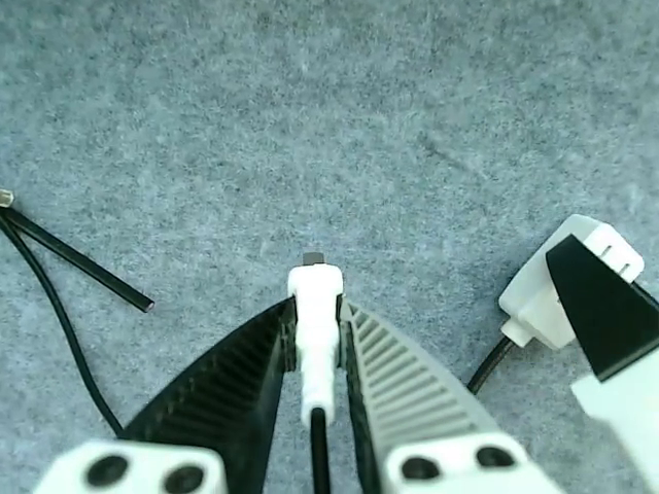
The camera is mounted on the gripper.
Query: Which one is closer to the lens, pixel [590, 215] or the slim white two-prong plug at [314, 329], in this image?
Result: the slim white two-prong plug at [314, 329]
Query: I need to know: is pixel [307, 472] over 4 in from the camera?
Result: yes
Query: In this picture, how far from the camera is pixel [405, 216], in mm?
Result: 187 mm
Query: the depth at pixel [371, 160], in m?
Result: 0.179 m
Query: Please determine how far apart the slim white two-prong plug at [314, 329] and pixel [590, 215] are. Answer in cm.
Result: 13.0 cm
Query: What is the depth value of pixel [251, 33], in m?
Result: 0.165 m
